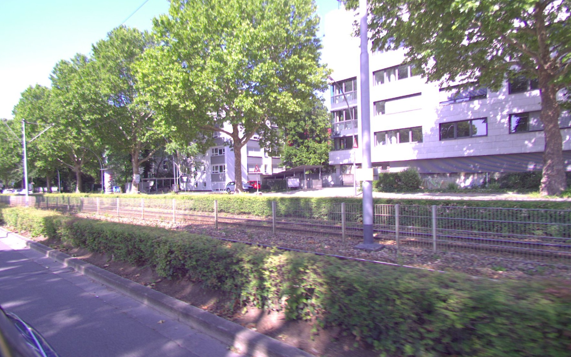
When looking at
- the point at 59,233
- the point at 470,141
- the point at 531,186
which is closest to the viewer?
the point at 59,233

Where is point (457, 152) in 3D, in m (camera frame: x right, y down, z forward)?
(16.02, -2.36, 29.43)

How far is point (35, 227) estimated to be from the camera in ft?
30.1

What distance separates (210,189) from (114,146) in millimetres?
15839

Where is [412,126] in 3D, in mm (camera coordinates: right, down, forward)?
(12921, -5102, 32158)

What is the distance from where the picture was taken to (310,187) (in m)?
33.7

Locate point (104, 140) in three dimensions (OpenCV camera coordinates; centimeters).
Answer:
(-2416, -491, 4191)

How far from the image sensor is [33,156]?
59700 millimetres

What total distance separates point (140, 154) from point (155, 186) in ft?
37.3

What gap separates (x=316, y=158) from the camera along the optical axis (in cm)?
5373

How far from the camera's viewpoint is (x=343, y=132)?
3802 cm

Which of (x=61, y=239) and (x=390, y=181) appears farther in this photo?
(x=390, y=181)

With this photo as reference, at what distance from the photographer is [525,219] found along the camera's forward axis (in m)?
7.56

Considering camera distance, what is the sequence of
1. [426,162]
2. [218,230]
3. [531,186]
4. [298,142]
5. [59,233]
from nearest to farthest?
1. [59,233]
2. [218,230]
3. [531,186]
4. [426,162]
5. [298,142]

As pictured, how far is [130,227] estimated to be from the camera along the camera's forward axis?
37.6 feet

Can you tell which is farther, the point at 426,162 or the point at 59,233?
the point at 426,162

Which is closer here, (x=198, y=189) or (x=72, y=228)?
(x=72, y=228)

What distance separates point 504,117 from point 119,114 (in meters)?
50.4

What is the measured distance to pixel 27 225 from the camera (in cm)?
991

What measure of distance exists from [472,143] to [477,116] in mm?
2355

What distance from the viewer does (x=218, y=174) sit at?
52.2 metres

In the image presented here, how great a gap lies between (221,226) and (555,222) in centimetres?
903

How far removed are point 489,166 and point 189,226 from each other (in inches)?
1091
